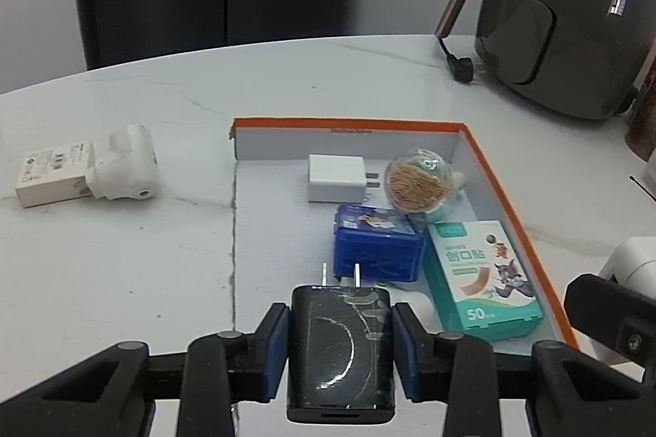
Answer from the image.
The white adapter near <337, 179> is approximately 4.8 centimeters in width.
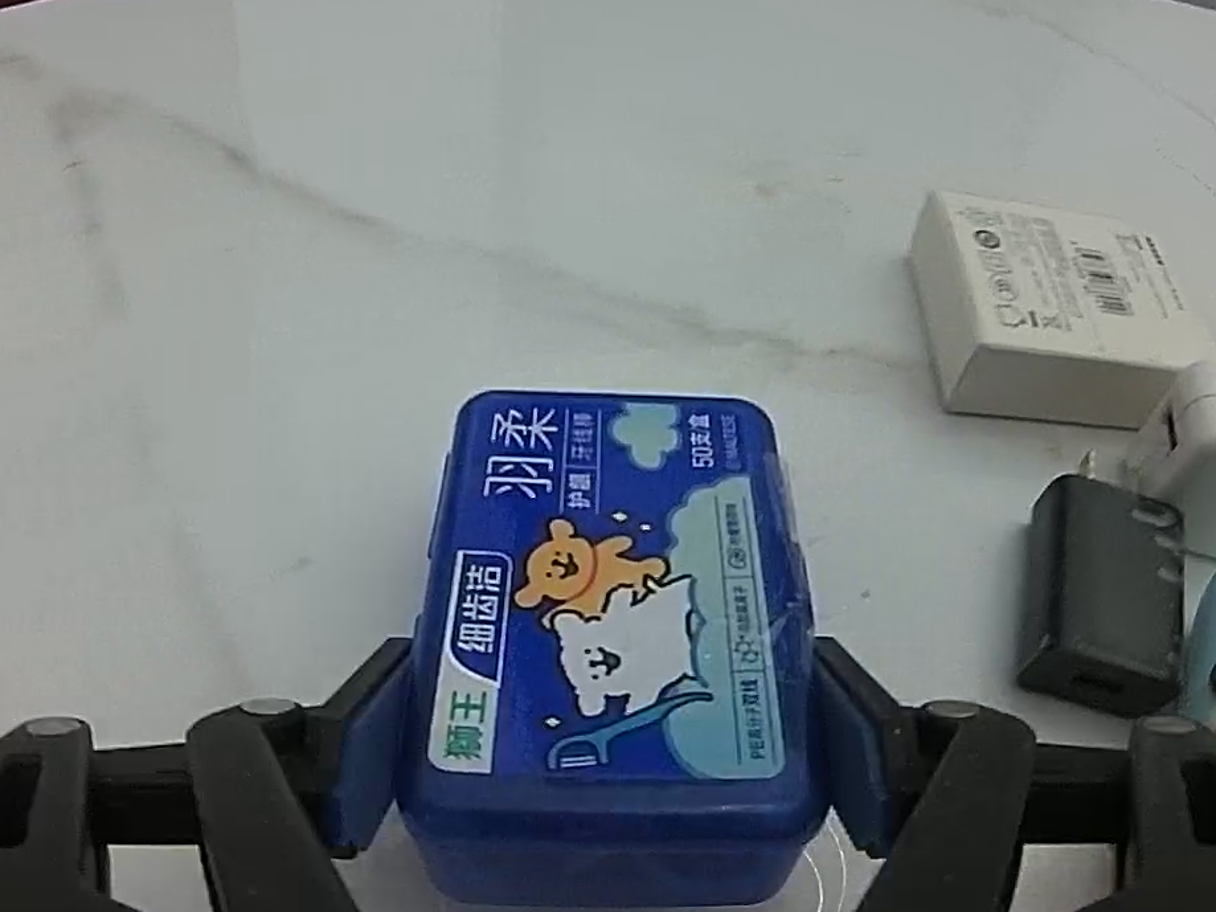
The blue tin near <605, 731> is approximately 5.5 centimeters in width.
